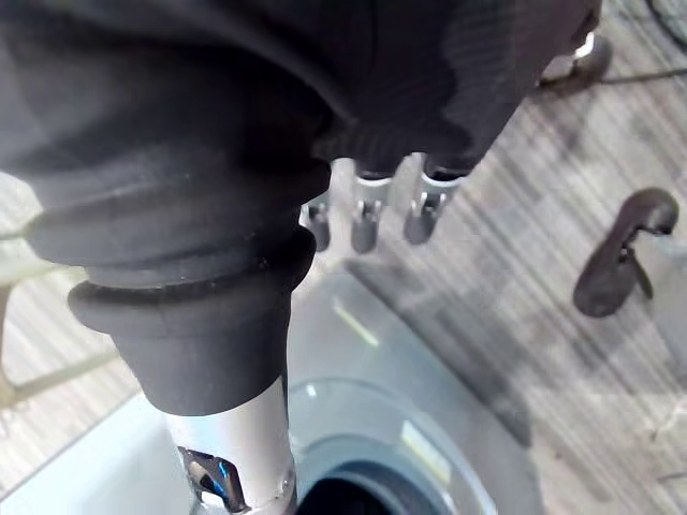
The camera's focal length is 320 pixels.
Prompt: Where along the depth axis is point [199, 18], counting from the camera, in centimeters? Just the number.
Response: 3.7

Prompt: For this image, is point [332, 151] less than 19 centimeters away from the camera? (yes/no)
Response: Yes.

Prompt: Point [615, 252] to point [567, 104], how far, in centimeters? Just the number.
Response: 24.0

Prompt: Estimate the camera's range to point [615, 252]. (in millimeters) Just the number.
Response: 506

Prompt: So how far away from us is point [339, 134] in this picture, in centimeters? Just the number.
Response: 7.0

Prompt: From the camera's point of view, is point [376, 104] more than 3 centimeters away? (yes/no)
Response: Yes.

